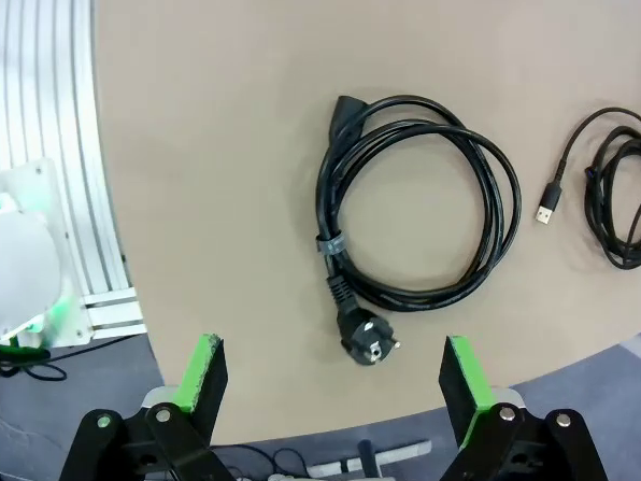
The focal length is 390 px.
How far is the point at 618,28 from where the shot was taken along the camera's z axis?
0.26 m

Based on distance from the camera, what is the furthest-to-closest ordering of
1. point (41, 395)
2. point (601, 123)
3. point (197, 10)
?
point (41, 395), point (601, 123), point (197, 10)

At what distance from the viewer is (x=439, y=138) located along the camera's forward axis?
0.907 feet

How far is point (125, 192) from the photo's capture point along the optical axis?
0.887 feet

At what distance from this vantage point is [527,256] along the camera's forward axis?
29.8cm

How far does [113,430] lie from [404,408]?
28.6 centimetres

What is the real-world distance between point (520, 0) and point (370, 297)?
283 mm

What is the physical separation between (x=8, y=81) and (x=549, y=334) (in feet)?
2.34

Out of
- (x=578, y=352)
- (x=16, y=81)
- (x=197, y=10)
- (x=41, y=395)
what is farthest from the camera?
(x=41, y=395)

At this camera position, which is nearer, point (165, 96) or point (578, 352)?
point (165, 96)

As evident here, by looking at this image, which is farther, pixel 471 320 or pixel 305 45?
pixel 471 320

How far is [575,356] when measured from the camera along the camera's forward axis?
0.32 metres

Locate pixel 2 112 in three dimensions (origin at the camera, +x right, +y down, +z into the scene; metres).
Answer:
(-0.433, -0.176, 0.380)

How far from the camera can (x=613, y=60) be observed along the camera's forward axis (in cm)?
26.8

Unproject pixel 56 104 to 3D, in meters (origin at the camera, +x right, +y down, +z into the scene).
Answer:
(-0.331, -0.171, 0.388)

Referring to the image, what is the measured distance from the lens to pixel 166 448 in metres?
0.08

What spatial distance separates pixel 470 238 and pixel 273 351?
180mm

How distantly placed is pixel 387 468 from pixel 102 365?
1224 mm

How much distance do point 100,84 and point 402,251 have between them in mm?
271

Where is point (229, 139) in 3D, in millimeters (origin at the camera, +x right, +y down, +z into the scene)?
(-65, -73, 268)

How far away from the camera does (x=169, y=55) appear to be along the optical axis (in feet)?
0.83

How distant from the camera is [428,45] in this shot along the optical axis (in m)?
0.26

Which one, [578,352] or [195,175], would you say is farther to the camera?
[578,352]
